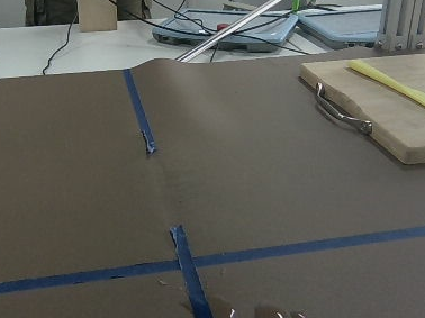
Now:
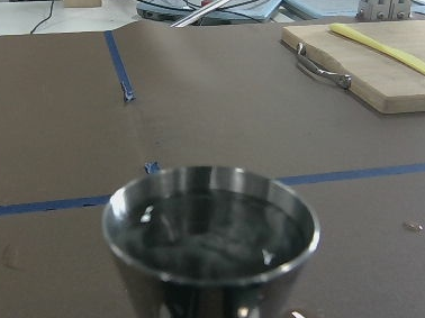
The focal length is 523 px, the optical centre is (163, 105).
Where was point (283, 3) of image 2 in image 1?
[299, 24]
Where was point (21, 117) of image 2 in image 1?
[46, 173]
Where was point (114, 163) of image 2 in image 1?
[139, 227]
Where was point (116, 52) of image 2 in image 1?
[136, 95]
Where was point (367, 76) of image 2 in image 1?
[387, 124]
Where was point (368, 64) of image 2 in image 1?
[388, 108]
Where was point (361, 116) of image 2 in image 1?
[383, 167]
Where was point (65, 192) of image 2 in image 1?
[93, 262]
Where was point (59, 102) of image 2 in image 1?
[82, 155]
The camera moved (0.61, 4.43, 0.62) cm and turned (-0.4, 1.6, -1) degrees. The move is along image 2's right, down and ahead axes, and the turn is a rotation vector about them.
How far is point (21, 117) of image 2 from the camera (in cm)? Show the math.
Same point in image 1: (46, 173)
Lens distortion: small
Without the rotation = (46, 173) rotated by (0.4, -1.6, 1) degrees = (30, 168)
Shift in y = 168 - 117 = 51 px
Pixels from centre = 168 - 105 = 63 px
Depth = (focal length * move down - pixels from centre * move ahead) / shift = (523 * 4.43 - 63 * 0.62) / 51 = (2316.89 - 39.06) / 51 = 2277.83 / 51 = 44.7 cm
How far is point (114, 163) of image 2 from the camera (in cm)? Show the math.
Same point in image 1: (139, 227)
Lens distortion: small
Without the rotation = (139, 227) rotated by (0.4, -1.6, 1) degrees = (122, 223)
Shift in y = 223 - 163 = 60 px
Pixels from centre = 223 - 105 = 118 px
Depth = (focal length * move down - pixels from centre * move ahead) / shift = (523 * 4.43 - 118 * 0.62) / 60 = (2316.89 - 73.16) / 60 = 2243.73 / 60 = 37.4 cm
